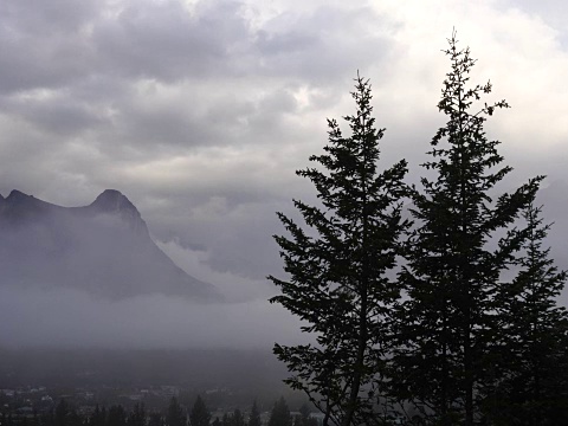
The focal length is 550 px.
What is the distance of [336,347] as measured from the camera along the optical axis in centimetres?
2022

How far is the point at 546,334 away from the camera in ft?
67.1

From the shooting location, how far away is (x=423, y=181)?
20432mm

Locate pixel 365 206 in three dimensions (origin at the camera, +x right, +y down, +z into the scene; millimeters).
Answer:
(2917, -234, 20072)

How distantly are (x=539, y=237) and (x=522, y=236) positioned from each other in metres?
6.21

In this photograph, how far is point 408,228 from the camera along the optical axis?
20035 mm

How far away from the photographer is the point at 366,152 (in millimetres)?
20577

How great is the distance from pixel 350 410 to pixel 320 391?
1.59m

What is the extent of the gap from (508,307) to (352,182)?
6.81 metres

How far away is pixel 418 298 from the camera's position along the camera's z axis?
19.1 m

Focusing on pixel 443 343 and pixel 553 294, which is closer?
pixel 443 343

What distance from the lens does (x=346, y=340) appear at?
66.3 feet

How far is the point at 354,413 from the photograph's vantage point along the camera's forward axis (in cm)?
1985

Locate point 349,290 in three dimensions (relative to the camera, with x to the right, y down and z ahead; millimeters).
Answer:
(2347, 2771, 19911)

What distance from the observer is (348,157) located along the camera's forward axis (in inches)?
799

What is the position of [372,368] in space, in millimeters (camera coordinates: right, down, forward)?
(2976, 5255, 18839)

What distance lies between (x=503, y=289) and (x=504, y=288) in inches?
2.8

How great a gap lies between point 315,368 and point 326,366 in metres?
0.39

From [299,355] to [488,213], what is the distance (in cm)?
834

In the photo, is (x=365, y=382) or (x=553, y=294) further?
(x=553, y=294)
